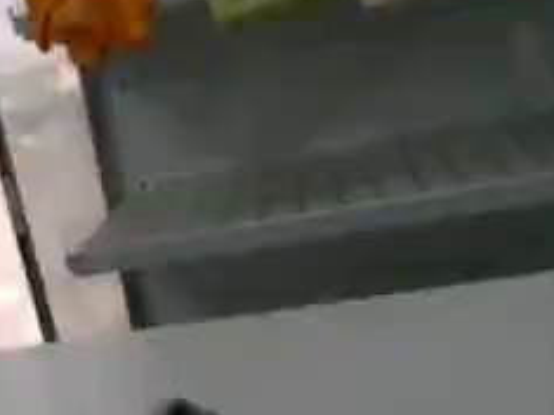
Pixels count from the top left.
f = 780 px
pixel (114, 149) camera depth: 5.0 ft
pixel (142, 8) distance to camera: 3.6 ft
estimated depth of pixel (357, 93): 4.9 ft
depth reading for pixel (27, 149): 5.8 ft
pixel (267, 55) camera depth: 4.8 ft
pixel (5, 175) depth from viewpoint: 3.5 ft
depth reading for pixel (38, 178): 5.8 ft
